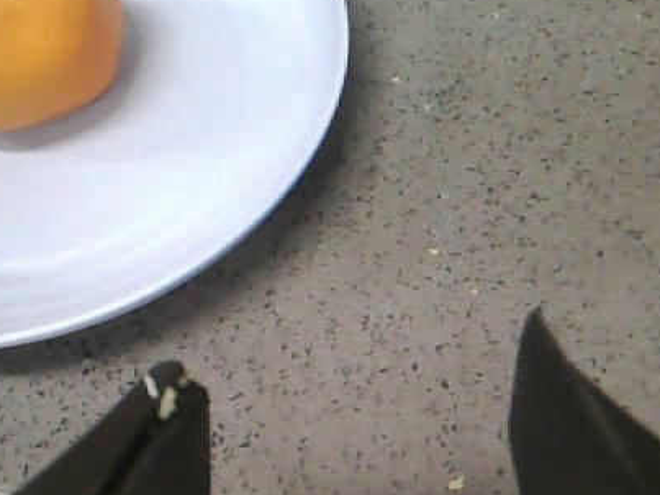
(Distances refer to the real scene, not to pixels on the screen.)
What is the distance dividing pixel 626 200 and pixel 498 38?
0.270 ft

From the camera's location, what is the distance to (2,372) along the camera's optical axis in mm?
244

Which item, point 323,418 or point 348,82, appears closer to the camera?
point 323,418

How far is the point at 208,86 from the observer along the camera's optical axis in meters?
0.294

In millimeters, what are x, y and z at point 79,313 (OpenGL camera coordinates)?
(-71, -19, -233)

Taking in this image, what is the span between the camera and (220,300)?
0.256 meters

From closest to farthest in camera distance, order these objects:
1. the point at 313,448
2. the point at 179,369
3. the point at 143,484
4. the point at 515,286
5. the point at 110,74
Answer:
the point at 143,484, the point at 179,369, the point at 313,448, the point at 515,286, the point at 110,74

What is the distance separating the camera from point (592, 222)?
270 mm

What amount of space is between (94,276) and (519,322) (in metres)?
0.133

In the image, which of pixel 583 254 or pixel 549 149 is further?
pixel 549 149

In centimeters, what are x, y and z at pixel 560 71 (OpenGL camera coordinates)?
(8.8, 6.7, -30.2)

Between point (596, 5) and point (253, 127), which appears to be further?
point (596, 5)

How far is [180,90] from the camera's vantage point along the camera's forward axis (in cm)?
29.4

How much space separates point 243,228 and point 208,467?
0.129 m

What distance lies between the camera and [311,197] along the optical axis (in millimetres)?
275

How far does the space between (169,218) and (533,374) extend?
0.596 feet

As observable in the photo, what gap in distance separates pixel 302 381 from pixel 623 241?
11.5 centimetres

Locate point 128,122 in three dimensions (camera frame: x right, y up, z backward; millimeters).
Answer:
(-72, 45, -287)

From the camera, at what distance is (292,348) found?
24.7cm

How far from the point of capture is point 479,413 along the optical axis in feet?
0.783

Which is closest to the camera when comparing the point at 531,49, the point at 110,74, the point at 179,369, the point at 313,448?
the point at 179,369

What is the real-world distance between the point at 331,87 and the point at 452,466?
0.123m

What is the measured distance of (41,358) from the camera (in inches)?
9.70
